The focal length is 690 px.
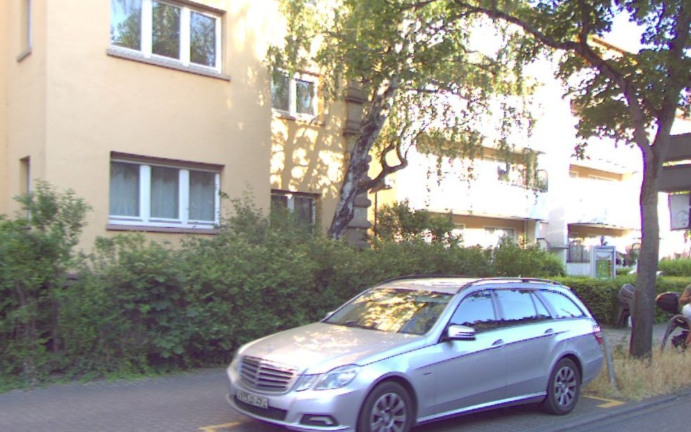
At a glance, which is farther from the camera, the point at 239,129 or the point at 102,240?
the point at 239,129

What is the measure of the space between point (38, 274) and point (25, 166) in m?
4.35

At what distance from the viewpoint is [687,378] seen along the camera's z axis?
33.9 feet

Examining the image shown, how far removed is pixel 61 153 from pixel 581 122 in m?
8.63

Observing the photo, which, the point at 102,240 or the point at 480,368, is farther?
the point at 102,240

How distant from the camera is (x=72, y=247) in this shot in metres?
10.1

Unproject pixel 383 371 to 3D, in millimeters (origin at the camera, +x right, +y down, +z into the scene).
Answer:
(318, 1295, 6044)

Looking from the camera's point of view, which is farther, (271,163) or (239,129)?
(271,163)

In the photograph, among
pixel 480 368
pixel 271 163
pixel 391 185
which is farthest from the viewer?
pixel 391 185

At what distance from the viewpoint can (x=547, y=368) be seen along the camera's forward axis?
25.5 feet

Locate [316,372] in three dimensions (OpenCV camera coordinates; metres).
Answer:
(-0.26, 1.33, 6.08)

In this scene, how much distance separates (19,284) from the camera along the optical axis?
8551mm

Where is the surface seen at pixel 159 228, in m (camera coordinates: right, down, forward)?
(-3.47, 0.21, 12.57)

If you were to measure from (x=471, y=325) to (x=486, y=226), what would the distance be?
2178cm

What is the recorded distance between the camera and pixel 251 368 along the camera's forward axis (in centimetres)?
636

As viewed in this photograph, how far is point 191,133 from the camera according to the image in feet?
43.3

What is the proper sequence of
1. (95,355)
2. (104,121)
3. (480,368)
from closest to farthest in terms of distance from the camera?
(480,368) < (95,355) < (104,121)

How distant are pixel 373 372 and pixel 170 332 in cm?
445

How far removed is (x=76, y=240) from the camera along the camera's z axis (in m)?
9.41

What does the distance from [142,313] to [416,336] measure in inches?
175

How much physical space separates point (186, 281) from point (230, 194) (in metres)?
4.25

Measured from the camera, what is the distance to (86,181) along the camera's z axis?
11.6 meters

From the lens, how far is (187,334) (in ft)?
31.2
